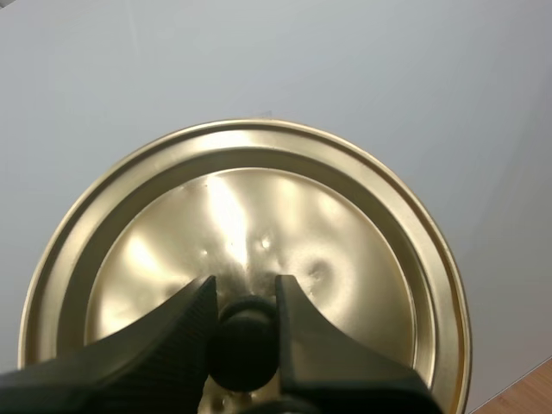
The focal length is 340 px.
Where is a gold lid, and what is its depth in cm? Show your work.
Location: (344, 250)
Edges: (55, 233), (459, 277)
Size in pixels = sqrt((459 - 55)^2 + (277 - 233)^2) = 406 px
Real size ≈ 16.1 cm
Distance = focal length * real size / size in pixels = 340 * 16.1 / 406 = 13.5 cm
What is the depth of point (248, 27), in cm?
34.8
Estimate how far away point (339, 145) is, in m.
0.130
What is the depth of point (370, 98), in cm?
38.3
